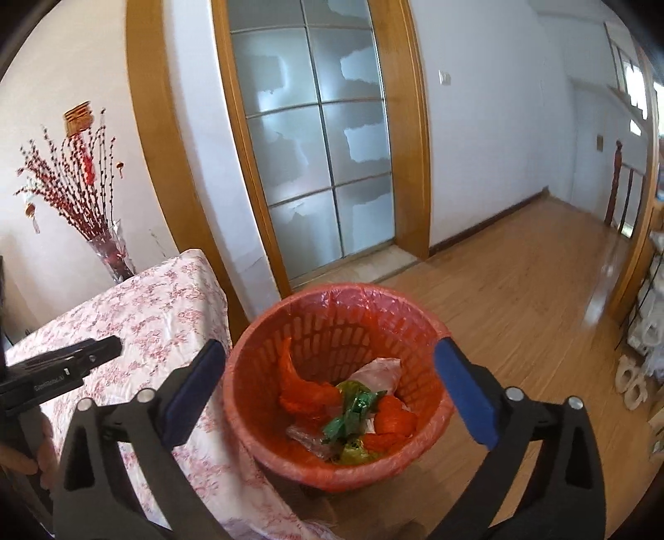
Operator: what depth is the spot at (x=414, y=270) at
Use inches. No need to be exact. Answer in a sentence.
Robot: Seen from the camera, the spot at (x=414, y=270) lies at a depth of 64 in.
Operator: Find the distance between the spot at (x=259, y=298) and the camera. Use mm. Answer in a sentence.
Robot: The spot at (x=259, y=298) has a depth from the camera of 1238 mm.
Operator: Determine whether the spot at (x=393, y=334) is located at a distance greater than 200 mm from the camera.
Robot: yes
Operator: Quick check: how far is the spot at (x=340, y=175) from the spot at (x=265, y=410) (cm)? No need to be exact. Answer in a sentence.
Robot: In the real scene, the spot at (x=340, y=175) and the spot at (x=265, y=410) are separated by 139 cm, point to point.
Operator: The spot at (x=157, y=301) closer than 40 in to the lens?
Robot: yes
